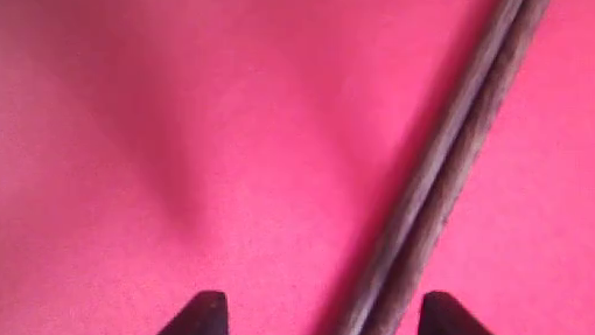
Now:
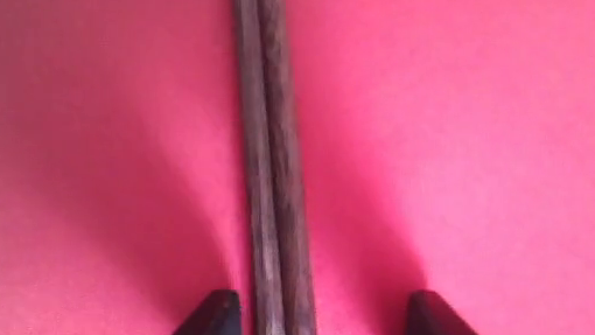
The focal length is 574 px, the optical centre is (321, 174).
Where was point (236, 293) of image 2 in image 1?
on the gripper
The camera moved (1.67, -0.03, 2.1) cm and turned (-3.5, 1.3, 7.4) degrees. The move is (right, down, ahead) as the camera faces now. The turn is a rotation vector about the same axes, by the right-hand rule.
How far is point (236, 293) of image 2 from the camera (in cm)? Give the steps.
Match in image 1: it moves with the camera, so can't triangulate
Depth by eye: about 11.5 cm
